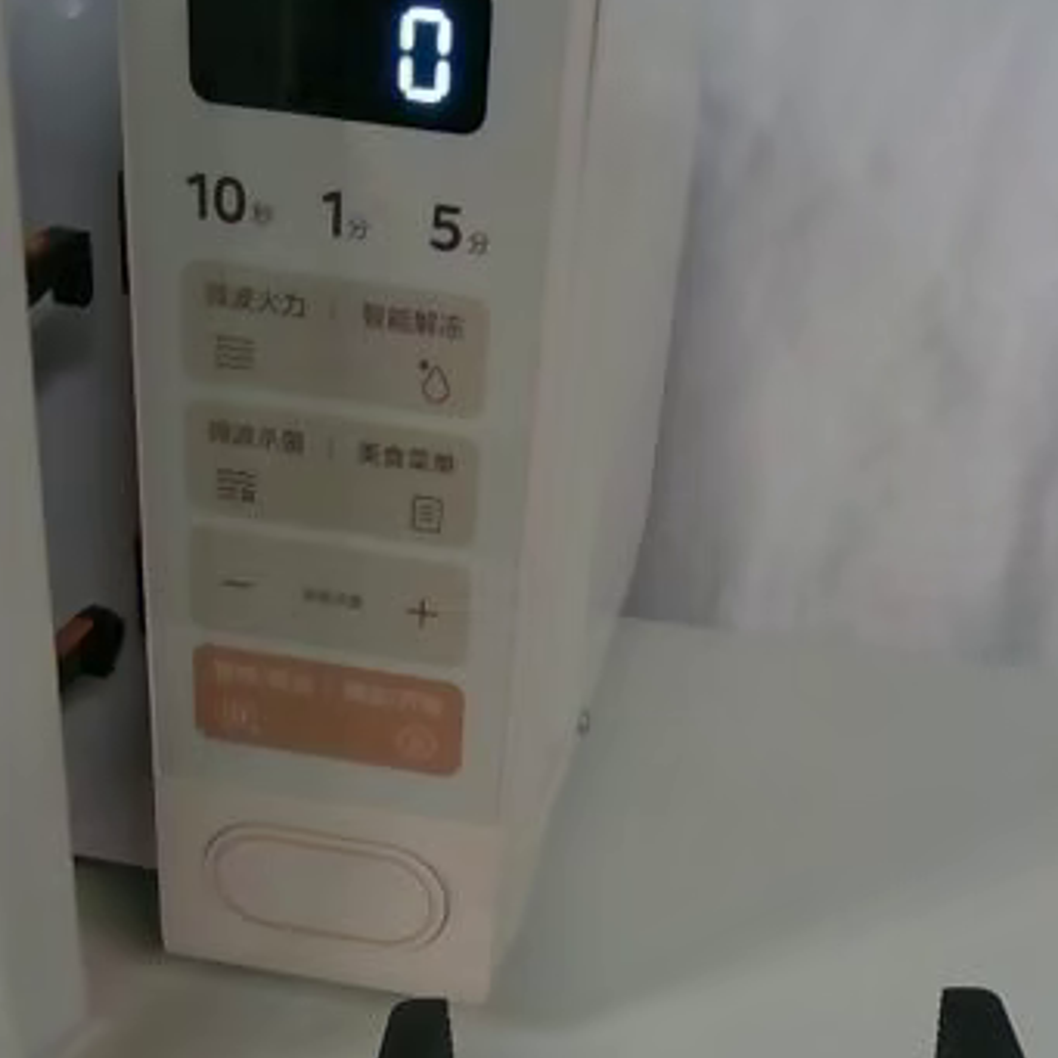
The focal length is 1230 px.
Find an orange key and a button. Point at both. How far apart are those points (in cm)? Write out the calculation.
Orange key: pixel (333, 715), depth ≈ 25.8 cm
Button: pixel (324, 885), depth ≈ 27.8 cm
Difference across the image ≈ 4.1 cm
Depth difference = 27.8 - 25.8 = 2.0 cm
Total distance = √(difference across the image² + depth difference²) = √(4.1² + 2.0²) = 4.6 cm
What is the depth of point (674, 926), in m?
0.35
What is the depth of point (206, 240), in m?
0.22
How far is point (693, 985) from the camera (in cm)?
32.4
